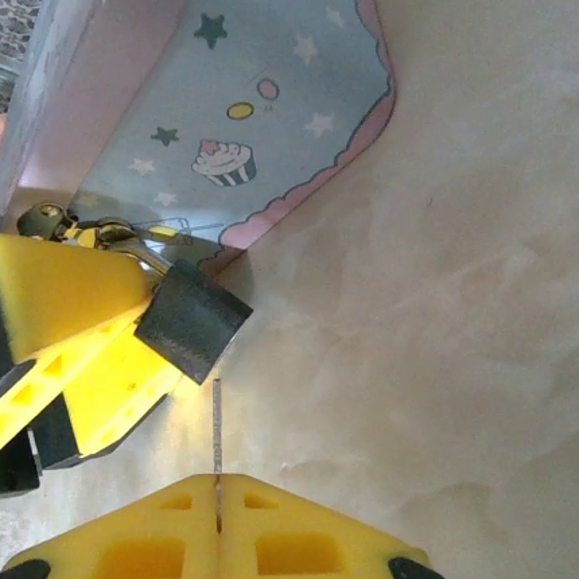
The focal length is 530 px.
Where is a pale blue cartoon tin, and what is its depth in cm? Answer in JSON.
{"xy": [226, 96], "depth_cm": 12.3}
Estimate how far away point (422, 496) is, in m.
0.099
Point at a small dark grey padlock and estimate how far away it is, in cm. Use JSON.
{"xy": [194, 322], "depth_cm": 14.5}
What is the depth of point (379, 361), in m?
0.116
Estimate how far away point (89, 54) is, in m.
0.111
